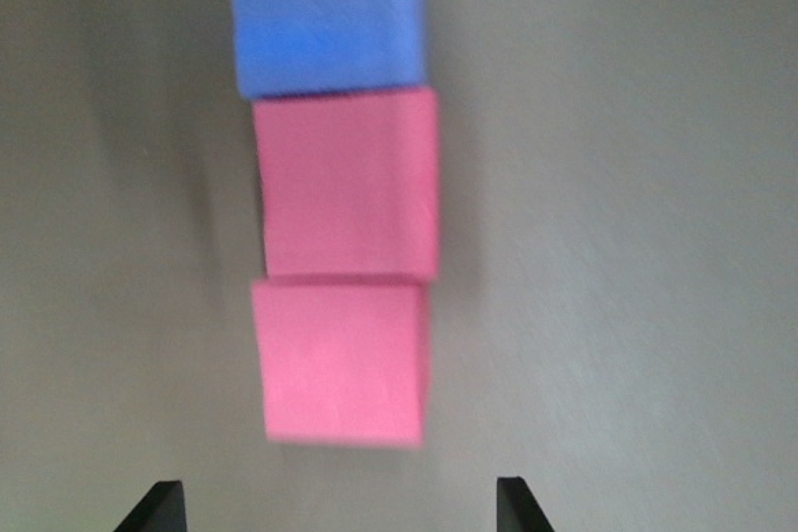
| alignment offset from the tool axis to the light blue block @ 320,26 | 0.5 cm left / 13.7 cm up |
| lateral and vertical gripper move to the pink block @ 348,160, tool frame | 0.2 cm right / 10.0 cm up |
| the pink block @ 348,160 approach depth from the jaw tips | 1.2 cm |
